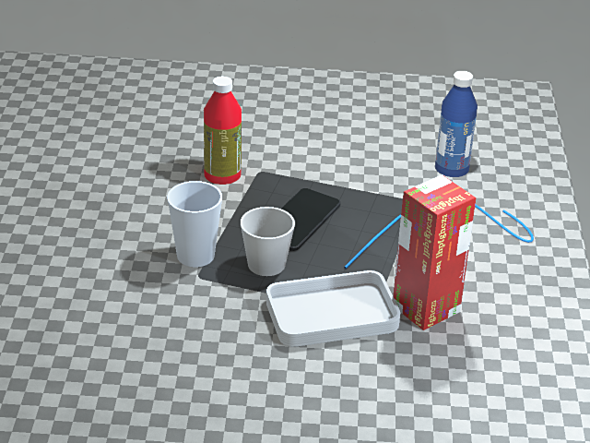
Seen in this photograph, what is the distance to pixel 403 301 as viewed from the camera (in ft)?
6.085

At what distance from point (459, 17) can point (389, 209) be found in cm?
232.5

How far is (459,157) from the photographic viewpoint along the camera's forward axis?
213.7 cm

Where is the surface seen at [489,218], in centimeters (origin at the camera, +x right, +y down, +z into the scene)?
(31.1, -0.5, 206.8)

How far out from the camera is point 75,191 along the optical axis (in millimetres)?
2091

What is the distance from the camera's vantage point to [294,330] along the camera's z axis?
5.991 ft

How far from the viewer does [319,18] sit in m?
4.236

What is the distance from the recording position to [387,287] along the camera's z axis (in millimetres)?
1880

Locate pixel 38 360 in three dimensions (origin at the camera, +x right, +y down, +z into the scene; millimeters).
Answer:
(-350, 189, 1764)

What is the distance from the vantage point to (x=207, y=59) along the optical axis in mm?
3992

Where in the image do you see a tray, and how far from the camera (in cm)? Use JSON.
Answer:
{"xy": [332, 308], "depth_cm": 186.8}

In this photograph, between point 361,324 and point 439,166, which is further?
point 439,166

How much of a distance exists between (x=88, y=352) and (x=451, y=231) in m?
0.524

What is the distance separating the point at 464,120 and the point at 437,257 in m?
0.396

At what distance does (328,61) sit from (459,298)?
2.238 metres

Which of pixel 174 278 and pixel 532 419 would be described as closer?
pixel 532 419

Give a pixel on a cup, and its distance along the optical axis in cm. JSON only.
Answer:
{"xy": [266, 239], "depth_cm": 187.4}

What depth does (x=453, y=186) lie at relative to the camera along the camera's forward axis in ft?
5.825
